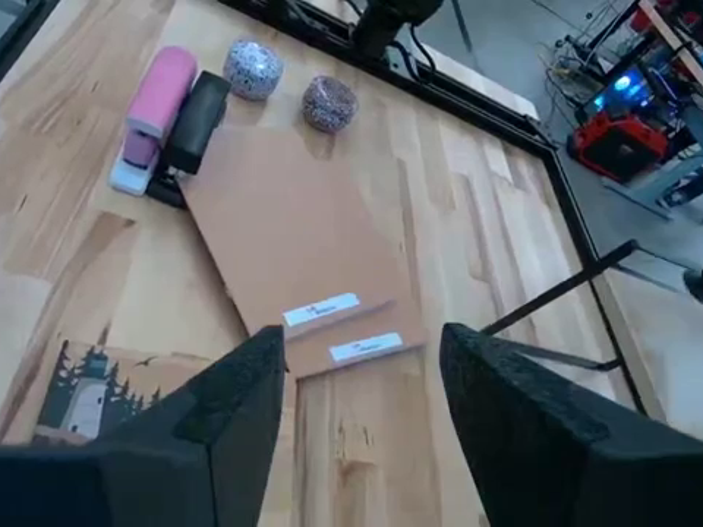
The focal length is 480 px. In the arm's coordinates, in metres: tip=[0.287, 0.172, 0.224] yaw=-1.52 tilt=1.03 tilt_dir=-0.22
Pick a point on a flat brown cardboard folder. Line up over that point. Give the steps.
Flat brown cardboard folder: pixel (299, 242)
Spot straight below the gripper: (185, 502)
Gap right in the image ~ 0.071 m
Gap up in the image ~ 0.232 m
Image right, in the arm's axes = (cos(yaw), sin(yaw)) = (cos(-1.52), sin(-1.52)) = (0.051, -0.999)
Image up, in the arm's axes = (-sin(yaw), cos(yaw)) = (0.999, 0.051)
Move = gap right * image right + gap up * image up = 0.071 * (0.051, -0.999) + 0.232 * (0.999, 0.051) = (0.235, -0.059) m
New position = tip + move = (0.287, 0.172) + (0.235, -0.059) = (0.522, 0.113) m
Length of the move = sqrt(0.235**2 + (-0.059)**2) = 0.242 m
Lined up before the move (within 0.02 m)? 0.242 >= 0.02, so no
